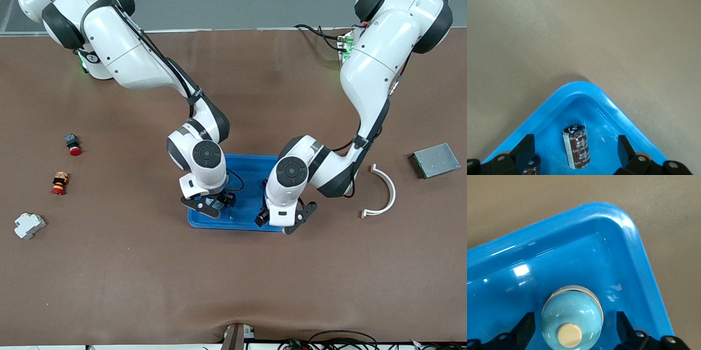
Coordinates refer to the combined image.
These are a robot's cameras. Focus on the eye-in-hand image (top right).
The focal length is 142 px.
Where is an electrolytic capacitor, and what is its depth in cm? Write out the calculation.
Position in the image: (576, 146)
Edge pixels: (565, 148), (587, 145)
Apparent size = √((587 − 565)² + (148 − 145)²) = 22 px
True size ≈ 2.9 cm
Distance from the camera = focal length × true size / apparent size = 142 × 2.9 / 22 = 18.7 cm
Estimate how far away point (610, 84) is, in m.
0.186
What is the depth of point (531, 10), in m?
0.170
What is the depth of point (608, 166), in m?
0.201
